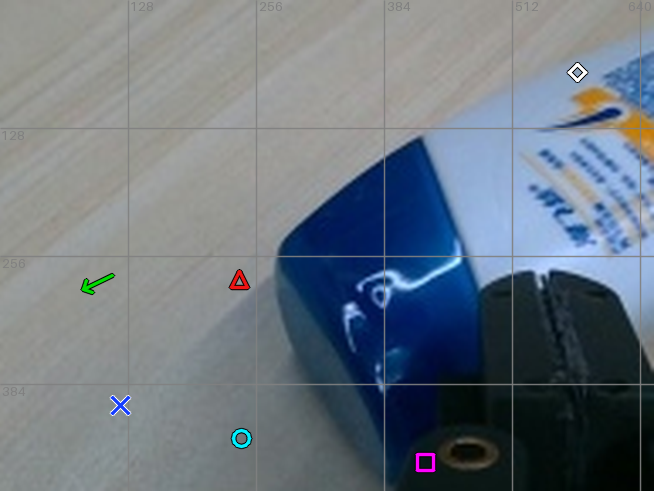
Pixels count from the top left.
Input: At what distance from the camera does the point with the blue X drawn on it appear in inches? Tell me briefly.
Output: 5.5 inches or so.
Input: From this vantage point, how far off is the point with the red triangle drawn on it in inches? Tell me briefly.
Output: Somewhere near 6.1 inches.
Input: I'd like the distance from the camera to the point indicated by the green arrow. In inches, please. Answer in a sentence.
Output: I'd estimate 6.0 inches.
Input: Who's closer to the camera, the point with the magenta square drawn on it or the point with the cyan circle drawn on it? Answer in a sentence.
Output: Closer: the point with the magenta square drawn on it
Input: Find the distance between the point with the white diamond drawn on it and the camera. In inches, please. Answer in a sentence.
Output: The camera is 5.5 inches from the point with the white diamond drawn on it.
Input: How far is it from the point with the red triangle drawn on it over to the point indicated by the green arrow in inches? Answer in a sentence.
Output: It comes to 1.1 inches.
